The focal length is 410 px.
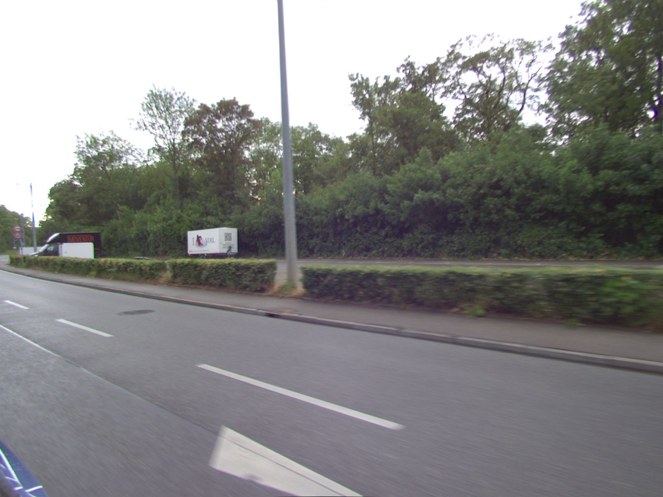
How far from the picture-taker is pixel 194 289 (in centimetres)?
1426

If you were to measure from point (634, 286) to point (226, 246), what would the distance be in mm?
36762

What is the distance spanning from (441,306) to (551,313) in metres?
2.03

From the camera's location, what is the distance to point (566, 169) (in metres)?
19.9

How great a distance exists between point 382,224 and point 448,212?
5.16m

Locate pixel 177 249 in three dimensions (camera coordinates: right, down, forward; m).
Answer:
(-16.61, 0.10, 44.49)

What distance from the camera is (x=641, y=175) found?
18719 millimetres

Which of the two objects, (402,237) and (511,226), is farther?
(402,237)

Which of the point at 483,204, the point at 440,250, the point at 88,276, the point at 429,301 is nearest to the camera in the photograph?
the point at 429,301

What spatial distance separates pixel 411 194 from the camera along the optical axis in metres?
27.5

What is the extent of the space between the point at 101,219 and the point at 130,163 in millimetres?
12356

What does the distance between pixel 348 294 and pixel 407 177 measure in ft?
58.6

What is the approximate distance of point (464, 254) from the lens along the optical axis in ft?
83.1

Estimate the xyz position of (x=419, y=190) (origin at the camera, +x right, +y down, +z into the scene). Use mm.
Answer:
(5308, -3362, 24862)

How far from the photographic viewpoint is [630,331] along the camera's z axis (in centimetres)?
611

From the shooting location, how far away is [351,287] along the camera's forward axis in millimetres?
9760

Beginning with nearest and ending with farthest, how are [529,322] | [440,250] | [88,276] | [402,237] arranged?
[529,322]
[88,276]
[440,250]
[402,237]

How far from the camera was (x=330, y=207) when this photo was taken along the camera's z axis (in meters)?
31.2

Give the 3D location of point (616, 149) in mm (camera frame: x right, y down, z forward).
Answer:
(14380, -4857, 20935)

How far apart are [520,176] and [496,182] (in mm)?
1399

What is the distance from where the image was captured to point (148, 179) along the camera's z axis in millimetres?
60086

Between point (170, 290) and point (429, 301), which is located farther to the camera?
point (170, 290)

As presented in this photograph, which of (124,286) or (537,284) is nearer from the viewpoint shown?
(537,284)
